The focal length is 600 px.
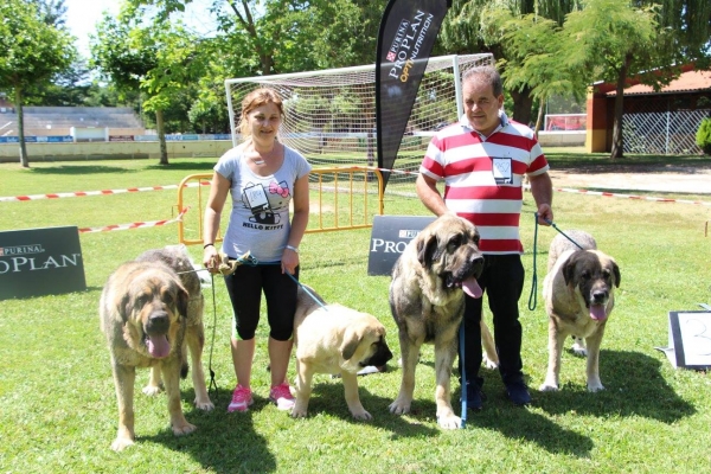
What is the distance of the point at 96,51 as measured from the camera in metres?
30.6

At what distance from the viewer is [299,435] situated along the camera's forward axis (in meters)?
3.86

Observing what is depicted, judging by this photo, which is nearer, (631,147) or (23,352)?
(23,352)

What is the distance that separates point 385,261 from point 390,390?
3.58 m

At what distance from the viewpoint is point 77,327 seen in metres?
6.03

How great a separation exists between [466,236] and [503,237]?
58 centimetres

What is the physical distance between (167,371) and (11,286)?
4.42 meters

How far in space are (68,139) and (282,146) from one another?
43.5 m

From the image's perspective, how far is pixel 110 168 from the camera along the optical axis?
29.1m

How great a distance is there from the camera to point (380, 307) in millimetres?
6586

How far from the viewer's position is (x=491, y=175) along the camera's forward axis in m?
3.91

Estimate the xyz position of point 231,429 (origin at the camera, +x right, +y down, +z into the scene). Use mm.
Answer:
(-820, 1275, 3943)

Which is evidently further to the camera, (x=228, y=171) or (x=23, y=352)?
(x=23, y=352)

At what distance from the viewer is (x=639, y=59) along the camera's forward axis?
2794 centimetres

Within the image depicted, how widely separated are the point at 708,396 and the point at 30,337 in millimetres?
5902

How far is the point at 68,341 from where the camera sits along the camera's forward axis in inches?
221

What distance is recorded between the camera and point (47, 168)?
2811cm

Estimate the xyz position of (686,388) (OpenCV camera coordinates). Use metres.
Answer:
(2.53, 1.15, 4.55)

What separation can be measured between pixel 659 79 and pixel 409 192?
803 inches

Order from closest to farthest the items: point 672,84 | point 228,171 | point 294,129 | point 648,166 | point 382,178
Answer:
point 228,171 < point 382,178 < point 294,129 < point 648,166 < point 672,84

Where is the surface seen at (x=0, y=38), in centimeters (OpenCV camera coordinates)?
(-1565, -875, 2627)

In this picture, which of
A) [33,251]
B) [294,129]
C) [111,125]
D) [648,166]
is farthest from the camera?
[111,125]

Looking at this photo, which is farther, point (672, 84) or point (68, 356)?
point (672, 84)
